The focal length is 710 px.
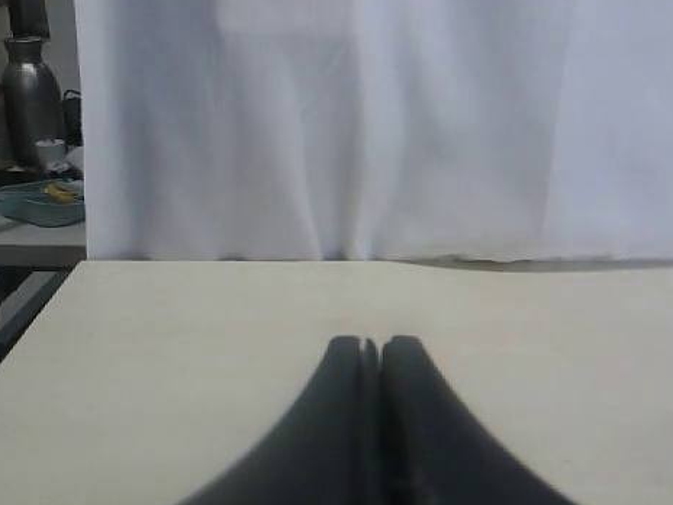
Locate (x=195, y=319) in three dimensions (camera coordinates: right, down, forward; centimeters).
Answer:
(-11.5, 5.5, 59.8)

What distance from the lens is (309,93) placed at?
626 mm

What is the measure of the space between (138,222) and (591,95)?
429 millimetres

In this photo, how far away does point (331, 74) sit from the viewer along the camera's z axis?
0.619 metres

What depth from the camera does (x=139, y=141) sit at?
2.108 feet

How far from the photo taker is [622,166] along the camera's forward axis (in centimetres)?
65.4

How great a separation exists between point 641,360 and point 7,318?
770mm

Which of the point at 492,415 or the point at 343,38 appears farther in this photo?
the point at 343,38

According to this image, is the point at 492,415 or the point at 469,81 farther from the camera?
the point at 469,81

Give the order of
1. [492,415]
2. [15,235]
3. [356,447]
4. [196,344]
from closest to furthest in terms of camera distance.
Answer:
1. [356,447]
2. [492,415]
3. [196,344]
4. [15,235]

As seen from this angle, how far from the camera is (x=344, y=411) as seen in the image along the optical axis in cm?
9.0

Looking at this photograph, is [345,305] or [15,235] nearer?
[345,305]

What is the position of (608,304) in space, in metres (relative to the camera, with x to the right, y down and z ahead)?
(0.241, 0.046, 0.623)

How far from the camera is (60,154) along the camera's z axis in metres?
0.938

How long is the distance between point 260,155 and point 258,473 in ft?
1.926

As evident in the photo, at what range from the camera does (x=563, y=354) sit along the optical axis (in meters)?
0.550

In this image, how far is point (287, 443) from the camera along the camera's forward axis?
8.2 cm

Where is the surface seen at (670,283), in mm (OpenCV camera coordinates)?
(316, 30, 661)

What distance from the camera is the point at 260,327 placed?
1.920ft

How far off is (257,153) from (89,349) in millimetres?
218

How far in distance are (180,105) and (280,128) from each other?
0.288 feet

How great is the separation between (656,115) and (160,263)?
0.483 m

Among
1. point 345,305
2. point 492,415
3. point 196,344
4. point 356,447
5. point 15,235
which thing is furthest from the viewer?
point 15,235
